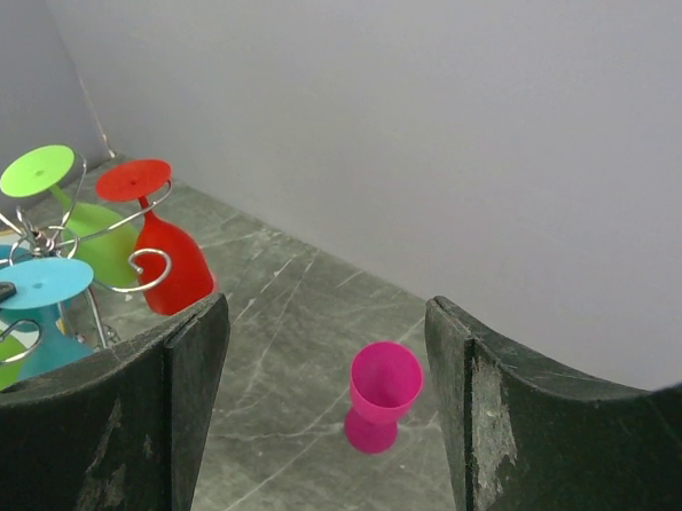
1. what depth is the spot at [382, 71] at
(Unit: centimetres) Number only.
55.6
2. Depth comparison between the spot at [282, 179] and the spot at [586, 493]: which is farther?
spot at [282, 179]
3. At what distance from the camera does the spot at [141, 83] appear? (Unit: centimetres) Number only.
81.3
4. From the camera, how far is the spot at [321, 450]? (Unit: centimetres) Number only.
61.5
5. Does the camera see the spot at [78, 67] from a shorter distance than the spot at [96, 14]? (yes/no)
no
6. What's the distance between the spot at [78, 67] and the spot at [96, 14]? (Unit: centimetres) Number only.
16.8
